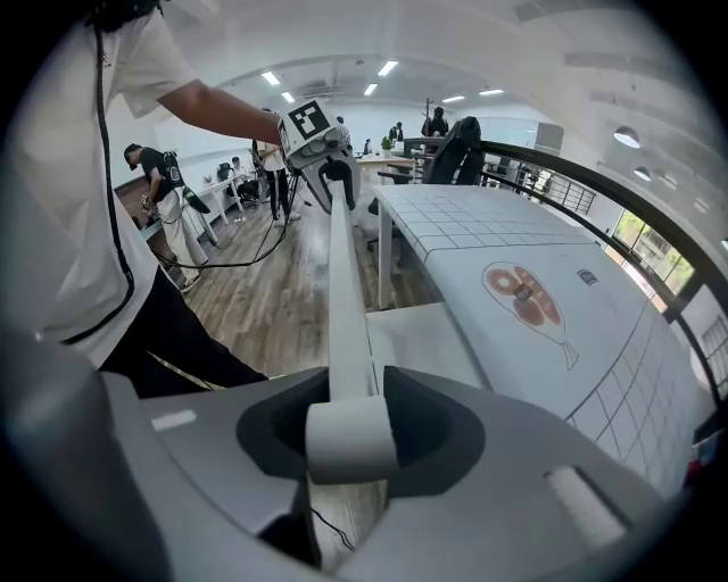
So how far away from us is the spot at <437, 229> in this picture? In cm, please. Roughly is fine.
Roughly 36 centimetres from the viewpoint.
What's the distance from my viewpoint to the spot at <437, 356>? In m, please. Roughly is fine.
I'd estimate 0.49 metres.
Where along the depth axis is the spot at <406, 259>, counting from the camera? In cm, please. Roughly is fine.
152 centimetres.
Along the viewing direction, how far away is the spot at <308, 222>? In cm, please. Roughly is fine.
Estimated at 232 centimetres.
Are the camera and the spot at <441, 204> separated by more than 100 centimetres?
no
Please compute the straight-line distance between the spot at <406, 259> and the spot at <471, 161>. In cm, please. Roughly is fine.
Somewhere around 92 centimetres.
